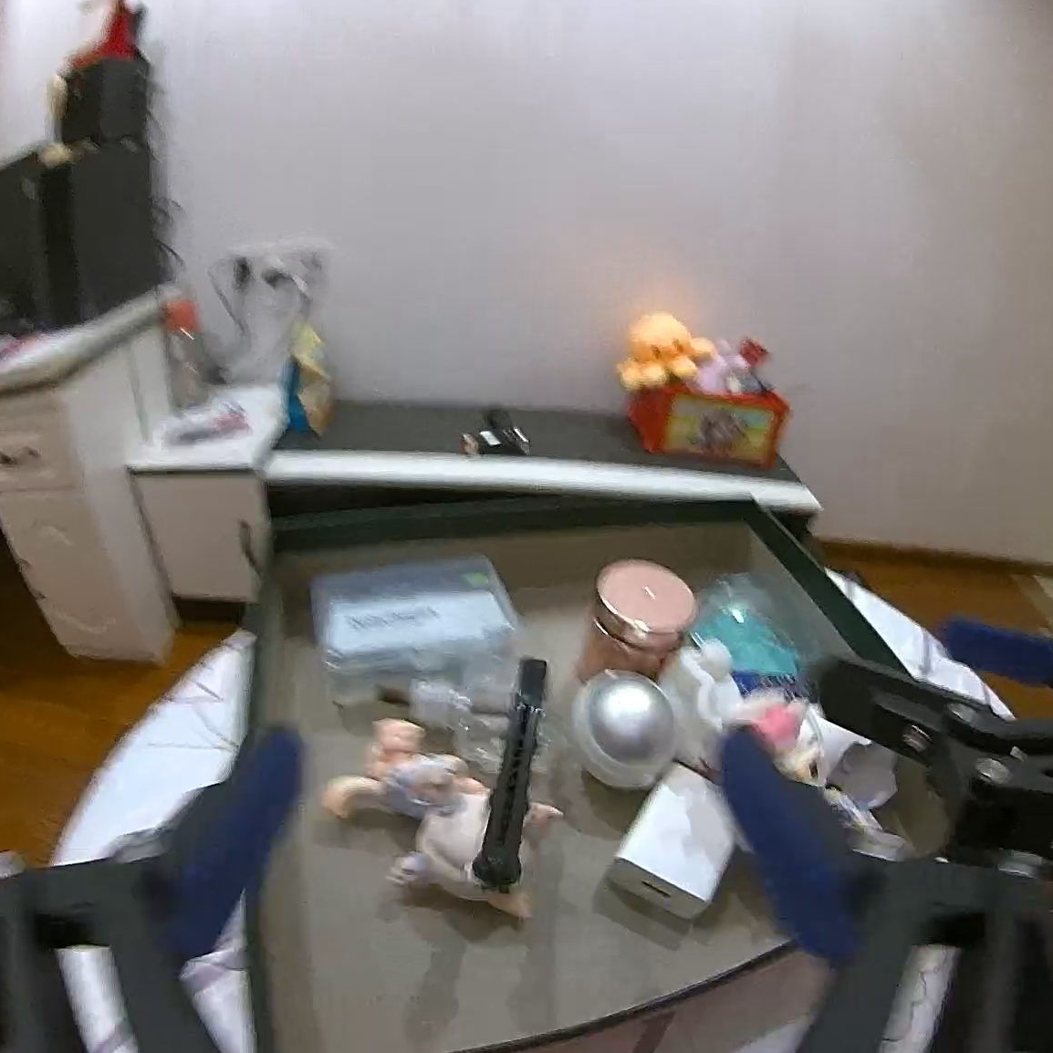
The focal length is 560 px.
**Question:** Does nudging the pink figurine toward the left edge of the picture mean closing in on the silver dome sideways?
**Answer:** no

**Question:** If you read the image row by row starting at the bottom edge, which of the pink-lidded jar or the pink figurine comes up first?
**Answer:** the pink figurine

